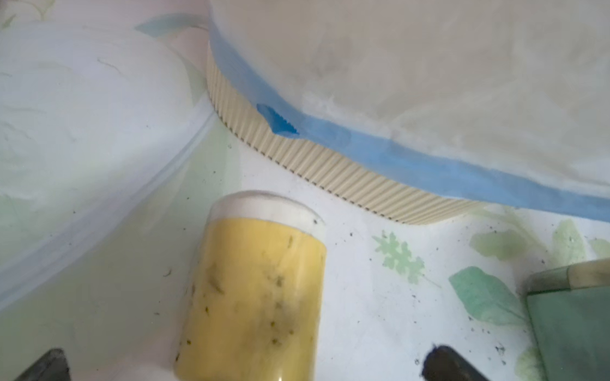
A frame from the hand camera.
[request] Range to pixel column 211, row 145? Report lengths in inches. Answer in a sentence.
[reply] Pixel column 211, row 145 appears at a camera distance of 8.8 inches.
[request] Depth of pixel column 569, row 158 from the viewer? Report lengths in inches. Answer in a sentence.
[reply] In this image, the depth of pixel column 569, row 158 is roughly 5.1 inches.
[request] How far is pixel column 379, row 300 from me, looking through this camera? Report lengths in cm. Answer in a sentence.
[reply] In camera coordinates, pixel column 379, row 300 has a depth of 22.8 centimeters.
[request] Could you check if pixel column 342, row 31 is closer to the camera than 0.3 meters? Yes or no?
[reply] yes
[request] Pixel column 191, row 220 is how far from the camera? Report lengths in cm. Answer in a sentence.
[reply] The z-distance from the camera to pixel column 191, row 220 is 20.3 centimeters.
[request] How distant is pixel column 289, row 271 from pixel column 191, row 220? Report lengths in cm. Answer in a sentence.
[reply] In the real scene, pixel column 191, row 220 and pixel column 289, row 271 are separated by 10.1 centimeters, point to point.
